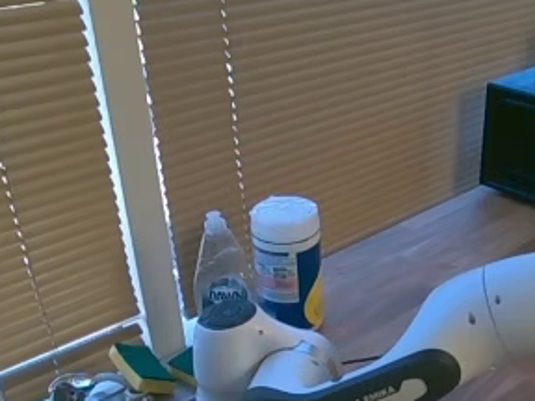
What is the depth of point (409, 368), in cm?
75.3
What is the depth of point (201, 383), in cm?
89.3
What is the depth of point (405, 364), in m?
0.75
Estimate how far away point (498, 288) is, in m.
0.76
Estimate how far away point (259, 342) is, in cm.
86.8
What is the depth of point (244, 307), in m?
0.88
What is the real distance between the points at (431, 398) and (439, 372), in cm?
3.2
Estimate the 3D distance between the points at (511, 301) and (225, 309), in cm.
33.6
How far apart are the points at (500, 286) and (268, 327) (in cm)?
27.6
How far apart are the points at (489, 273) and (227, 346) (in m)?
0.31
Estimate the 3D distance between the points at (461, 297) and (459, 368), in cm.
7.2
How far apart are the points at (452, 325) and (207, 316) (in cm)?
29.4
